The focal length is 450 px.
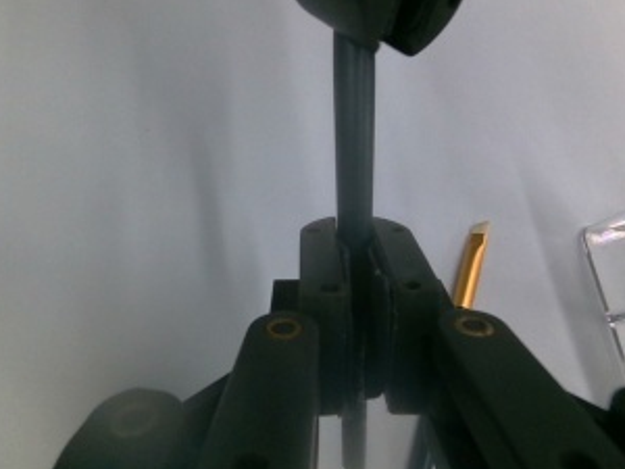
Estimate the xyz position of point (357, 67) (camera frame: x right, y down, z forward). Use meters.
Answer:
(0.007, -0.027, 0.073)

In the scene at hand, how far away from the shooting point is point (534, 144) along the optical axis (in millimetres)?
224

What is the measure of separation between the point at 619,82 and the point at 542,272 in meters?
0.140

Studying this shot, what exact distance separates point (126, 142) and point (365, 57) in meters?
0.125

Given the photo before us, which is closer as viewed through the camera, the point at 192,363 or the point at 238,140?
the point at 192,363

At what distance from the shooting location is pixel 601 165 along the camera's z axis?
231 millimetres

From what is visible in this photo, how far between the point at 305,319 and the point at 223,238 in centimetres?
10.4

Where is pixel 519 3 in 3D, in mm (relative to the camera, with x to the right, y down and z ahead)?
(120, -134, 258)

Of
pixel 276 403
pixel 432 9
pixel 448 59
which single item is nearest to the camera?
pixel 276 403

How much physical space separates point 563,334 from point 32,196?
0.702ft

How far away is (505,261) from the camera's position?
0.196 m

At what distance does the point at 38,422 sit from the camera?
0.135 meters

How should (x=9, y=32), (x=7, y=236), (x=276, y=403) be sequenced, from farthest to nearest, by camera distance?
1. (x=9, y=32)
2. (x=7, y=236)
3. (x=276, y=403)

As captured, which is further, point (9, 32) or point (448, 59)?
point (448, 59)

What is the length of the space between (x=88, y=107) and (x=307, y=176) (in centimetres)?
8.8

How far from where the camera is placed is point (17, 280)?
0.146 meters

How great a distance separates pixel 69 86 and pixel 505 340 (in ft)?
0.580

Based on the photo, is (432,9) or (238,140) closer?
(432,9)

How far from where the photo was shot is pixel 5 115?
0.162 m

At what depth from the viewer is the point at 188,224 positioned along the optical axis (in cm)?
16.6

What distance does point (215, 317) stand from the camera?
0.517 feet

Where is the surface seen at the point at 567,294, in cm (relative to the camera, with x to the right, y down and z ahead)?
(11.3, 2.7, 19.9)

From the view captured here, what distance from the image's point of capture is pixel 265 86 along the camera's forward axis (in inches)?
7.63
